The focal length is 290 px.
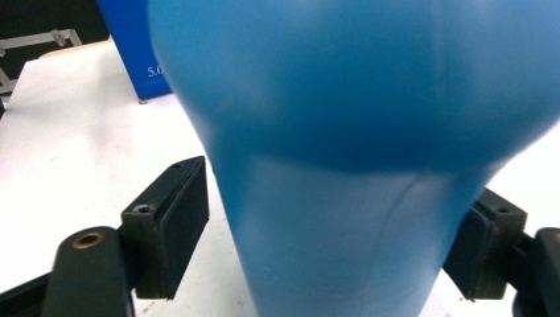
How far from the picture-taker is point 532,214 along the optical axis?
0.189 metres

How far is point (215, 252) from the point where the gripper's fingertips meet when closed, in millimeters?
99

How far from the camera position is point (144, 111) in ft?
1.006

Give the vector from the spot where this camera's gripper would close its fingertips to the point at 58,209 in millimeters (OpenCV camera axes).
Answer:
(-175, 30, 102)

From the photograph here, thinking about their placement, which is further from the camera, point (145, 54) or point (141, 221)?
point (145, 54)

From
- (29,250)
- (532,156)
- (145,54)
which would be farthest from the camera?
(145,54)

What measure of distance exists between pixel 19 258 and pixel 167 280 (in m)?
0.189

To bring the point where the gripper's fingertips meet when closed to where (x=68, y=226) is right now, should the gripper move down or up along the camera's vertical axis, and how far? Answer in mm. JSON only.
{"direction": "down", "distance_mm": 40}

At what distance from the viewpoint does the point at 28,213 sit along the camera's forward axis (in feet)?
0.698

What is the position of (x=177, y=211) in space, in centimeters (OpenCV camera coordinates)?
(-2.6, 1.4, 7.4)

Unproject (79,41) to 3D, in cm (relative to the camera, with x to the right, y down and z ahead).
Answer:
(-104.9, -62.0, 149.8)

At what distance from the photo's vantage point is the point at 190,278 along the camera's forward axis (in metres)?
0.170

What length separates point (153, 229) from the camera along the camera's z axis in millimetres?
64

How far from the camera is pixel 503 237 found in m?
0.066

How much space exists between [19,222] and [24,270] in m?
0.046

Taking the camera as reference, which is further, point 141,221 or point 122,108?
point 122,108

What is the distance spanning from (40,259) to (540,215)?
0.329m

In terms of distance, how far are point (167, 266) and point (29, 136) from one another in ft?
1.030

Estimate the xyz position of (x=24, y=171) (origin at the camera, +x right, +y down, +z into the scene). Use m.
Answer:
(-0.222, 0.010, 0.248)

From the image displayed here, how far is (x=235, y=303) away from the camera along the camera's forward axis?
159mm

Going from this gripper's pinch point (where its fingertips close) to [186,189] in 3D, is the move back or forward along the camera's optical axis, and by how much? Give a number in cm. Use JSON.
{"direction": "back", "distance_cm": 3.1}

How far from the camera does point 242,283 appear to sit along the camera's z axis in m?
0.167

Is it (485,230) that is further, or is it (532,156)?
(532,156)

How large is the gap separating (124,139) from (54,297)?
0.839 ft

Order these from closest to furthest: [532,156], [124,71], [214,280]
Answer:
[214,280] → [532,156] → [124,71]

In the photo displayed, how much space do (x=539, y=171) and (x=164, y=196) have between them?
270mm

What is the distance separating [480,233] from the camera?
0.068 metres
